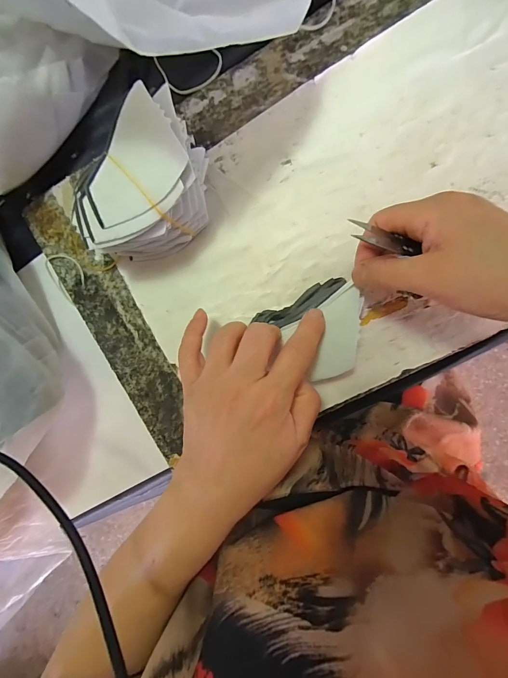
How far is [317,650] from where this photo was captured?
0.192 m

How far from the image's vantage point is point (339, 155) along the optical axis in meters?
0.271

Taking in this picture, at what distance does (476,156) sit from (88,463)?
0.470 m

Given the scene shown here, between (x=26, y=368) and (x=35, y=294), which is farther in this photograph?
(x=35, y=294)

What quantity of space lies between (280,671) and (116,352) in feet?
0.856

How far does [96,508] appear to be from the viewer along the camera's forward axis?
36.1 centimetres

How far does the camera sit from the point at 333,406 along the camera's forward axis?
30.1 cm

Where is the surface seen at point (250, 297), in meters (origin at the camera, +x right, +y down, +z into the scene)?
(-0.003, -0.037, 0.292)

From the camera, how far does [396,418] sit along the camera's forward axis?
15.06 inches

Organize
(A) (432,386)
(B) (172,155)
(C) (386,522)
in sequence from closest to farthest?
(B) (172,155) < (C) (386,522) < (A) (432,386)

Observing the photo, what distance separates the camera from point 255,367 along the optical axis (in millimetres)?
215

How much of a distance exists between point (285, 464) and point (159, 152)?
22.0cm

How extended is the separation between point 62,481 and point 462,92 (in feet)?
1.720

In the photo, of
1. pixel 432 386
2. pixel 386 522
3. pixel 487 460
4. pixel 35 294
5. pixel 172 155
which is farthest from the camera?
pixel 487 460

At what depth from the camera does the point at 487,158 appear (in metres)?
0.260

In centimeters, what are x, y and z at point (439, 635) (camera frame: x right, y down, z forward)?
(10.4, 16.6, 18.3)

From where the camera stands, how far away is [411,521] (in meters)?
0.255

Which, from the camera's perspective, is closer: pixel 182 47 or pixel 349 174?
pixel 182 47

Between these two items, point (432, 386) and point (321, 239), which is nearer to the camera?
point (321, 239)

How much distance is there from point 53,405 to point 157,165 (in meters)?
0.221

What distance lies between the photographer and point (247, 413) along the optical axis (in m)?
0.210

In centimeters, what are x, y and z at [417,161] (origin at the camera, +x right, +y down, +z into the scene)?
(13.3, -14.4, 26.5)

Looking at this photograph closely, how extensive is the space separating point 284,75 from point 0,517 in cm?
48.0
